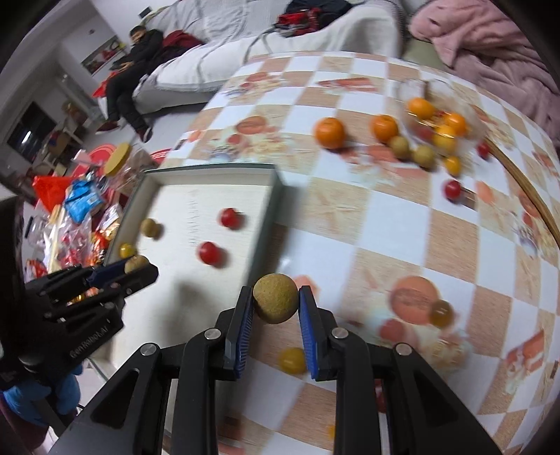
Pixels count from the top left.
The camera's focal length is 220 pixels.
[INFO] depth of the surface at (319, 260): 189 mm
[INFO] the surface at (435, 136) depth from viewpoint: 159 mm
[INFO] dist the surface at (183, 318) to the surface at (155, 349): 152 mm
